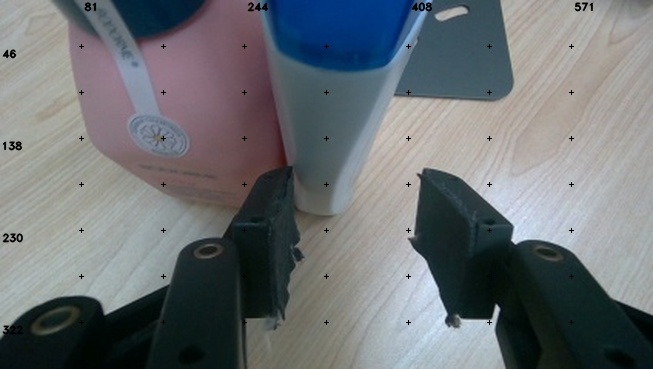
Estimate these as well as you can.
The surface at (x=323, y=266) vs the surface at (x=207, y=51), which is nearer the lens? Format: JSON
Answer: {"answer": "surface at (x=207, y=51)"}
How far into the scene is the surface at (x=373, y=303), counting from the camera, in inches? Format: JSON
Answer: {"answer_in": 7}
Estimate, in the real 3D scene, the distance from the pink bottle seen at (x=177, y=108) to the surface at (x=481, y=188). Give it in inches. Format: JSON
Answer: {"answer_in": 6}
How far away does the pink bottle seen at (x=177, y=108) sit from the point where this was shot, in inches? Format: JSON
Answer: {"answer_in": 4}
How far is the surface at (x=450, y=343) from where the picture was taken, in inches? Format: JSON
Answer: {"answer_in": 6}
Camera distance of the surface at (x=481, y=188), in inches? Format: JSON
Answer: {"answer_in": 7}
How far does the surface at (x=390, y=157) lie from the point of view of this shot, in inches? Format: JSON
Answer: {"answer_in": 8}
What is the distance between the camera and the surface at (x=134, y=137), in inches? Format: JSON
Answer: {"answer_in": 4}
